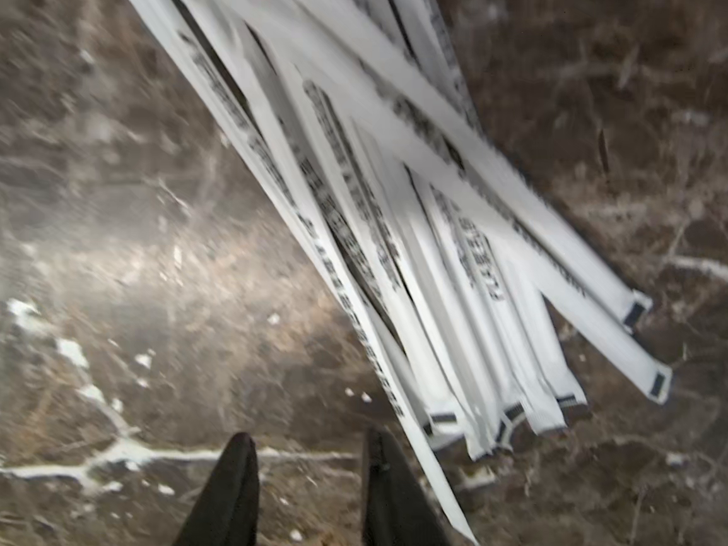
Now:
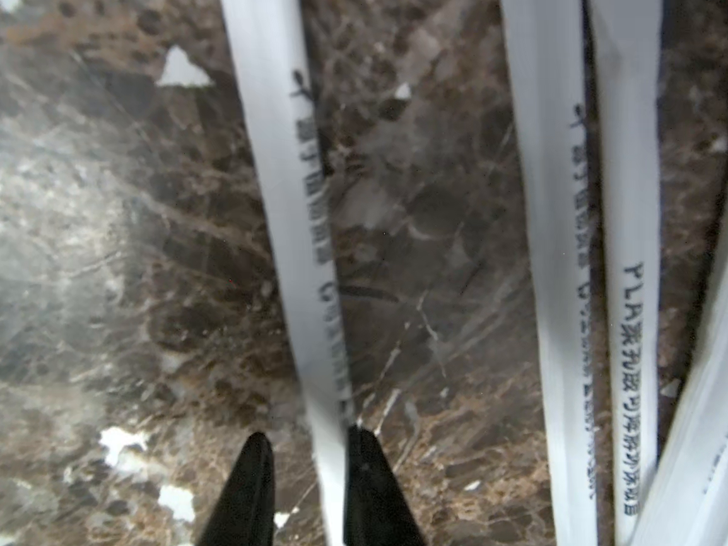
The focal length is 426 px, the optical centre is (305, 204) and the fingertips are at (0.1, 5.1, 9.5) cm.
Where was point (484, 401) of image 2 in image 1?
[244, 246]
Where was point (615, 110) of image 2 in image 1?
[209, 27]
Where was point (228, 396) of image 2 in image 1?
[71, 268]
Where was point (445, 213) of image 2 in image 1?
[147, 119]
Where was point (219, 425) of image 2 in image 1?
[74, 290]
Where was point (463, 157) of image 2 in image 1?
[140, 83]
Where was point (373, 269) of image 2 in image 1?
[120, 165]
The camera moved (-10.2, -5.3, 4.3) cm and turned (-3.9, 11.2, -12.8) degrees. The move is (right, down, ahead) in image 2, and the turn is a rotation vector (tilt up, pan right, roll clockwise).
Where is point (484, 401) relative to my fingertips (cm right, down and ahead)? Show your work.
Match in image 1: (244, 246)
Lens distortion: small
Corrected for the turn = (244, 246) rotated by (3.9, -11.2, 12.8) degrees = (151, 194)
Parallax in x = 151 − 484 = -333 px
Pixels from centre = 151 − 305 = -154 px
Depth = (focal length × move right − pixels from centre × move ahead) ÷ parallax = (426 × (-10.2) − (-154) × 4.3) ÷ (-333) = (-4345.2 − (-662.2)) ÷ (-333) = -3683 ÷ (-333) = 11.1 cm
Right of the camera ≈ 4.7 cm
Down from the camera ≈ 4.8 cm
From the fingertips = (right, down, depth) − fingertips = (4.7, 4.8, 11.1) − (0.1, 5.1, 9.5) = (4.6, -0.3, 1.6) cm
Between the fingers? no
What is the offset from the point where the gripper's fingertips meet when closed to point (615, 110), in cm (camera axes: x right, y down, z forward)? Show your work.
Match in image 1: (209, 27)
Lens distortion: small
Corrected for the turn = (209, 27) rotated by (3.9, -11.2, 12.8) degrees = (162, -48)
Parallax in x = 162 − 615 = -453 px
Pixels from centre = 162 − 305 = -143 px
Depth = (focal length × move right − pixels from centre × move ahead) ÷ parallax = (426 × (-10.2) − (-143) × 4.3) ÷ (-453) = (-4345.2 − (-614.9)) ÷ (-453) = -3730.3 ÷ (-453) = 8.2 cm
Right of the camera = (x − centre x) × depth ÷ focal length = (615 − 305) × 8.2 ÷ 426 = 6.0 cm
Down from the camera = (y − centre y) × depth ÷ focal length = (110 − 204) × 8.2 ÷ 426 = -1.8 cm
From the fingertips = (right, down, depth) − fingertips = (6.0, -1.8, 8.2) − (0.1, 5.1, 9.5) = (5.9, -6.9, -1.3) cm
Between the fingers? no
